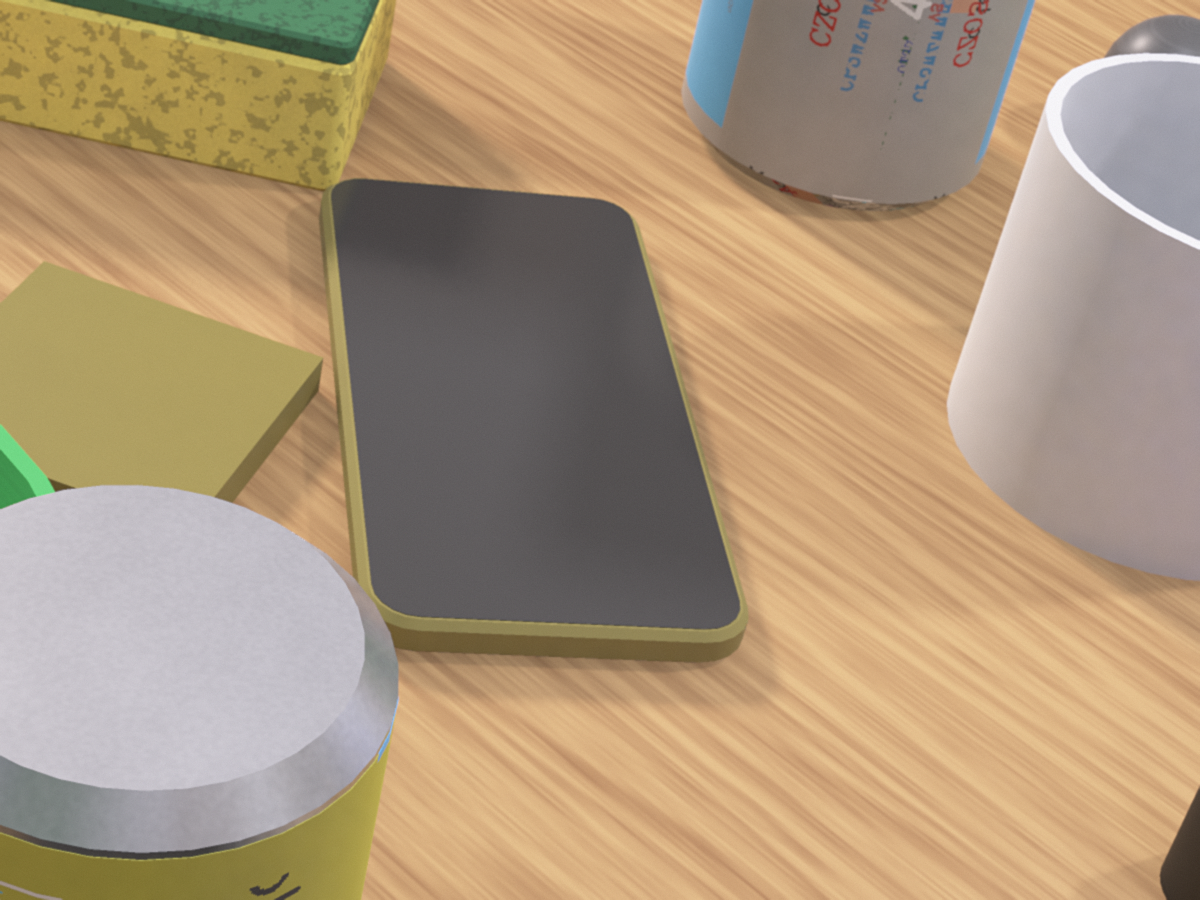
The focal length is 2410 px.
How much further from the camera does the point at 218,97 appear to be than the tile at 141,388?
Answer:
~73 mm
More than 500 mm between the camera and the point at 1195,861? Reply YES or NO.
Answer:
NO
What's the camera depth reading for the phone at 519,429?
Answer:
~491 mm
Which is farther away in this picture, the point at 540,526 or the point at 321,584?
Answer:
The point at 540,526
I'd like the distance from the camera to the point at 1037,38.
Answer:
~705 mm
